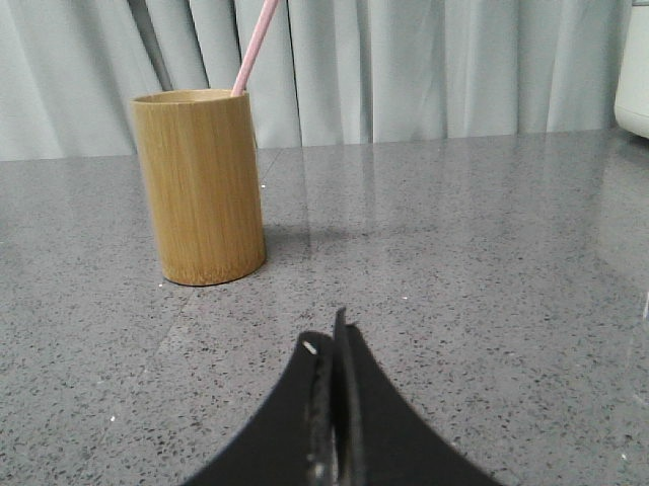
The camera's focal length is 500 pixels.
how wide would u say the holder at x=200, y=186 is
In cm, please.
I'd put it at 7.7 cm.
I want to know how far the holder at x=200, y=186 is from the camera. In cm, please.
The depth is 33.6 cm.
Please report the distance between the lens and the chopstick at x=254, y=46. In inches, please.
Depth: 13.2 in.
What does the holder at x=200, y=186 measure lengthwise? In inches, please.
5.9 in.
